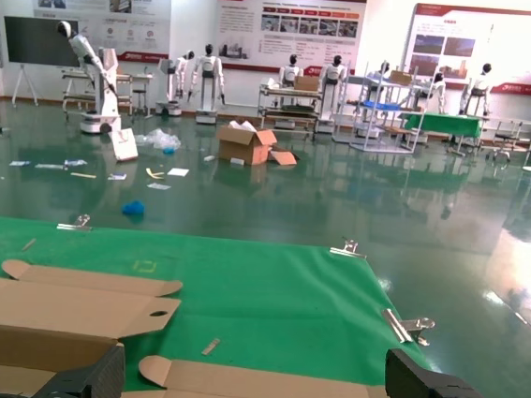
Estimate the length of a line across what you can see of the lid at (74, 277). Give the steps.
Actual size ≈ 29.8 cm
Edges: (2, 268), (177, 291)
Apparent size = √((177 - 2)² + (291 - 268)²) = 177 px
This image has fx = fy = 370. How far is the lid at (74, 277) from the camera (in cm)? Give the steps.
Depth = focal length · actual size / apparent size = 370 · 29.8 / 177 = 62.3 cm
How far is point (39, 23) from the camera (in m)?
6.016
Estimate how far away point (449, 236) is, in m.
2.867
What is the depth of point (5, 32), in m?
6.109
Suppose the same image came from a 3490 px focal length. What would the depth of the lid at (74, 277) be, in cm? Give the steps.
Depth = focal length · actual size / apparent size = 3490 · 29.8 / 177 = 587.6 cm
